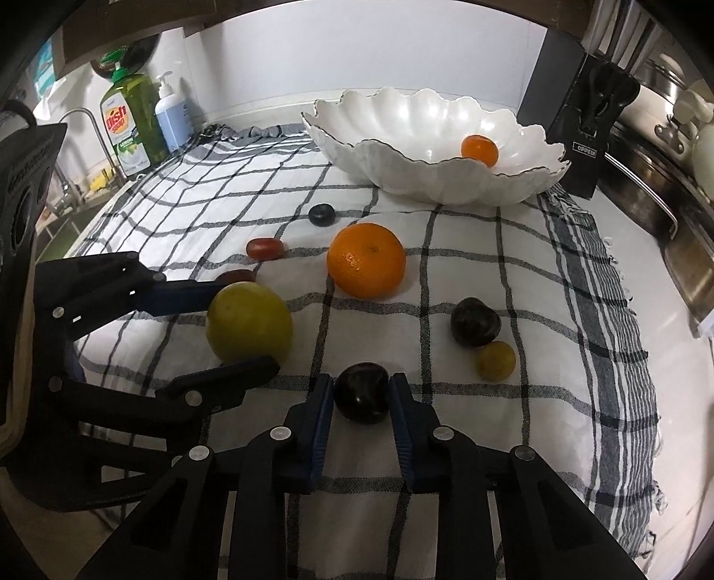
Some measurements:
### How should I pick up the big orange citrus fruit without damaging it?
Grip it gently around its middle with even pressure so it doesn't bruise or roll away.

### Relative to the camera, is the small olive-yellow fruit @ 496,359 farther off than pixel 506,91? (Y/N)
N.

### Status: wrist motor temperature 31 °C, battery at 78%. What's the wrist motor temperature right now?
31 °C

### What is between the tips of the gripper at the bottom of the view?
a round, dark, shiny fruit

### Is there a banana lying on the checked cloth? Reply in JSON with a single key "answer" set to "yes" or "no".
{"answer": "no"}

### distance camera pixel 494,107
About 33.8 cm.

